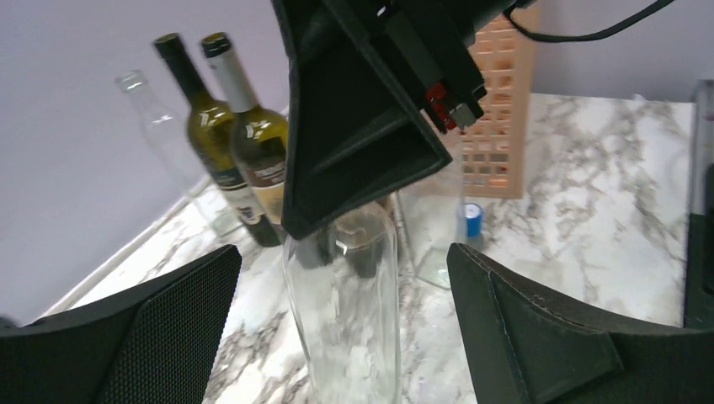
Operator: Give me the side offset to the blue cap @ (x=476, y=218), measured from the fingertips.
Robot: 13.9 cm to the right
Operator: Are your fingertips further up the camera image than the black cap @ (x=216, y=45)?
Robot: no
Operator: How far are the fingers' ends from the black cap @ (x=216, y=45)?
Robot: 26.1 cm
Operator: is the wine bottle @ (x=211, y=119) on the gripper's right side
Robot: no
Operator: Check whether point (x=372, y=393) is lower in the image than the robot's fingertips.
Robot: yes
